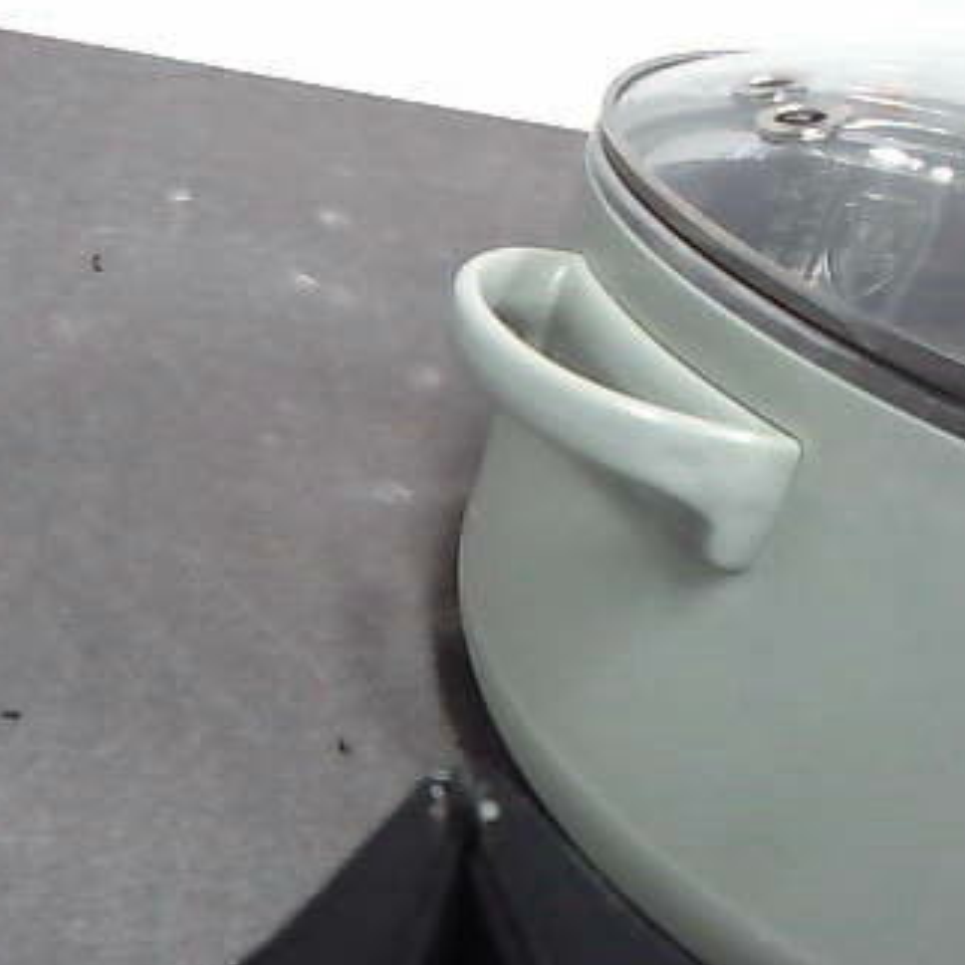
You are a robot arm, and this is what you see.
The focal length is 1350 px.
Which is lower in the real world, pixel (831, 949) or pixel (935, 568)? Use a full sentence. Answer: The one that's lower is pixel (831, 949).
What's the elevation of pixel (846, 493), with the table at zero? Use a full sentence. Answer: Measured up from the table, pixel (846, 493) is at 121 millimetres.
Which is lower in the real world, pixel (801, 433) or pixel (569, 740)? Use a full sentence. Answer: The one that's lower is pixel (569, 740).
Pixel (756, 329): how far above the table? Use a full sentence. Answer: Pixel (756, 329) is 137 millimetres above the table.
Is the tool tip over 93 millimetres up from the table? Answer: Yes
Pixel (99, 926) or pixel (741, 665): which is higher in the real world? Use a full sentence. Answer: Of pixel (99, 926) and pixel (741, 665), pixel (741, 665) is higher.
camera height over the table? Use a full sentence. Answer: The camera is 218 millimetres above the table.
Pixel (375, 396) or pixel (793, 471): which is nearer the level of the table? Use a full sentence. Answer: Of pixel (375, 396) and pixel (793, 471), pixel (375, 396) is lower.
